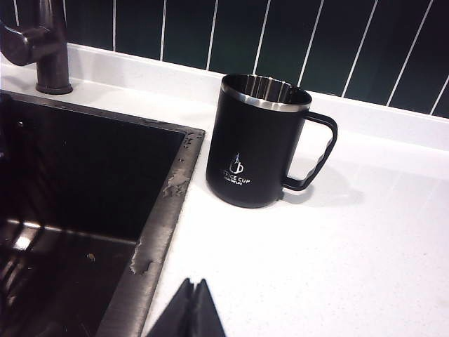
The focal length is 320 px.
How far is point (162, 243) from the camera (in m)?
0.245
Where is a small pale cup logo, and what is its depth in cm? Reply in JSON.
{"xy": [236, 168], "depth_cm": 29.0}
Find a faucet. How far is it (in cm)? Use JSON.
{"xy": [41, 43], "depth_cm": 40.7}
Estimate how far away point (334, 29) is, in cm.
48.9
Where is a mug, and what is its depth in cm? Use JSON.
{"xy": [262, 111], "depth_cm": 26.0}
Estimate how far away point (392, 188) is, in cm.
40.6
